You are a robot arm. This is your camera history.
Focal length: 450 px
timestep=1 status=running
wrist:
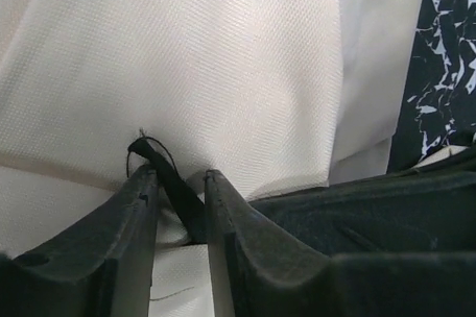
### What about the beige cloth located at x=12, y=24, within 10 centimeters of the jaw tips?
yes

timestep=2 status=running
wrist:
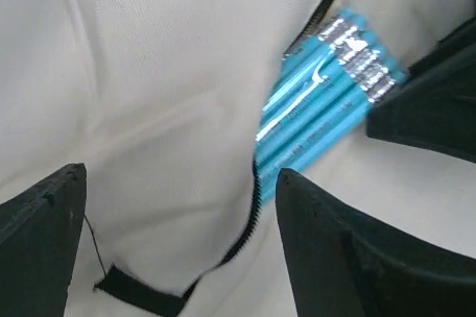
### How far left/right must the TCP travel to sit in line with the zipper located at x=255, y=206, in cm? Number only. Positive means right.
3.0

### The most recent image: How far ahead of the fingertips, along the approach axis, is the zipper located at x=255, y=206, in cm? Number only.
0.6

